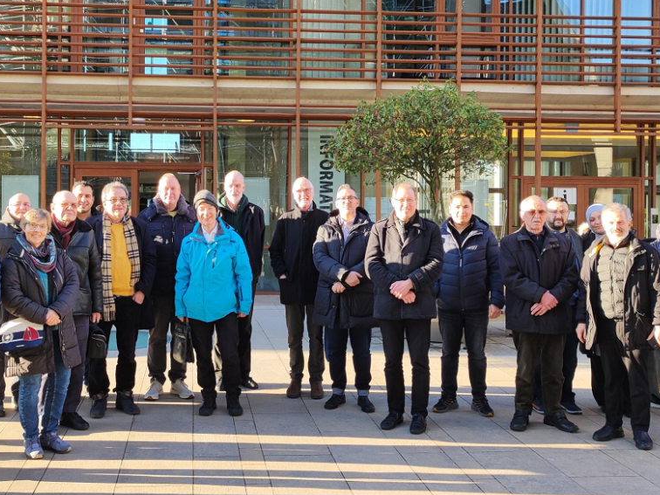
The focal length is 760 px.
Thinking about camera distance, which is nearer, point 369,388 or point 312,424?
point 312,424

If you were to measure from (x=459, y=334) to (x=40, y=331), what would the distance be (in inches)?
146

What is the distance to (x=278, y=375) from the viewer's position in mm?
8174

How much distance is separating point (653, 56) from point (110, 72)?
10.2m

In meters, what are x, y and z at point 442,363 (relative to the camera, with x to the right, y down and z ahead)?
(0.99, 1.03, 7.00)

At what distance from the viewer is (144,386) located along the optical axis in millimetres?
7437

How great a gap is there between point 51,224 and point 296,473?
8.35 feet

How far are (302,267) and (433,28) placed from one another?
368 inches

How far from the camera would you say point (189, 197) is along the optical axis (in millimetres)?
14237

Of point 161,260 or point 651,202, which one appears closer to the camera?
point 161,260

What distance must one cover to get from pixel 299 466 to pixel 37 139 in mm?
10524

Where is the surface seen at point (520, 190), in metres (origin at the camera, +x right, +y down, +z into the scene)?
(3.74, -1.14, 15.39)

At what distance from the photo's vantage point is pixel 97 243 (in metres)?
6.17

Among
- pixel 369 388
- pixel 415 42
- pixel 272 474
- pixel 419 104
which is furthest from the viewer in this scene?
pixel 415 42

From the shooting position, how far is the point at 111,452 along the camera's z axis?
211 inches

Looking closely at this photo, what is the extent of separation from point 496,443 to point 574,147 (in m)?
10.7

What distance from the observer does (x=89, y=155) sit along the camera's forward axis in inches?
547

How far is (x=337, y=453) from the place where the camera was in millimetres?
5523

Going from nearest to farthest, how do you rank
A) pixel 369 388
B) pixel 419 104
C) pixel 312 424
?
pixel 312 424 → pixel 369 388 → pixel 419 104

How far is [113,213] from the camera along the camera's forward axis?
20.8 ft

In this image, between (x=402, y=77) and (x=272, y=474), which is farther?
(x=402, y=77)

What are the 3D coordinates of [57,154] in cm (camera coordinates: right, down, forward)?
(-513, -173, 1378)

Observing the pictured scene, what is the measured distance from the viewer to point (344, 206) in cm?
668
